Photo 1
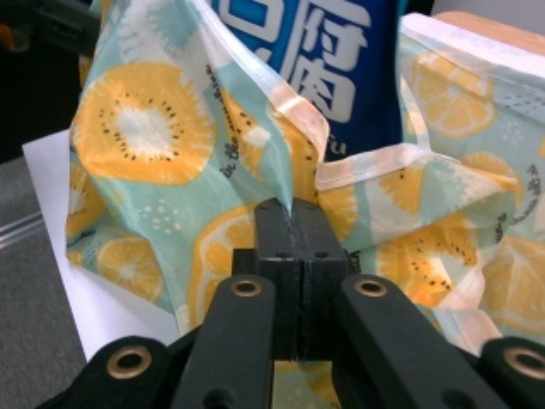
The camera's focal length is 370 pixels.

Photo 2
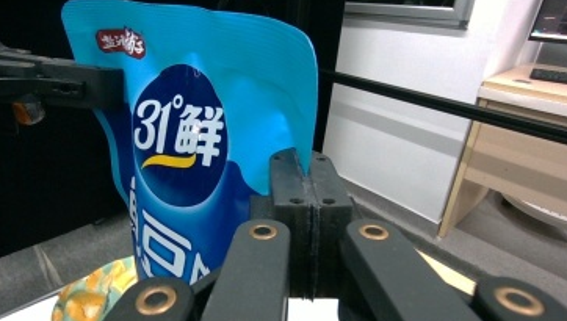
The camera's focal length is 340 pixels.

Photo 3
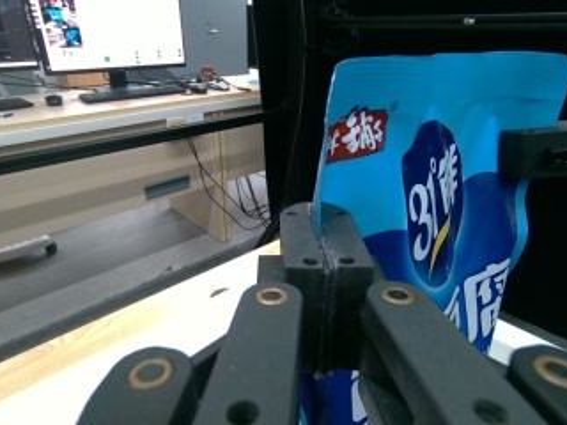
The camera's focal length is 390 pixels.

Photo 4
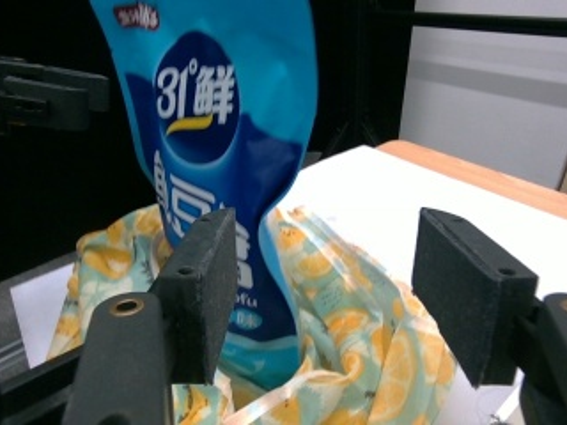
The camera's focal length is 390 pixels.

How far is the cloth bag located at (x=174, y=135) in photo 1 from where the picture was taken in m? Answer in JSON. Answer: {"result_m": 0.146}
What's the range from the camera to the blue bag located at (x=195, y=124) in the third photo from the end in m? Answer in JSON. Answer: {"result_m": 0.163}
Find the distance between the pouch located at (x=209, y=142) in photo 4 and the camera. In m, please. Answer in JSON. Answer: {"result_m": 0.187}
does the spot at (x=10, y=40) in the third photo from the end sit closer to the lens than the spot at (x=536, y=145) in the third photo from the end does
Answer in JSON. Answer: {"result": true}
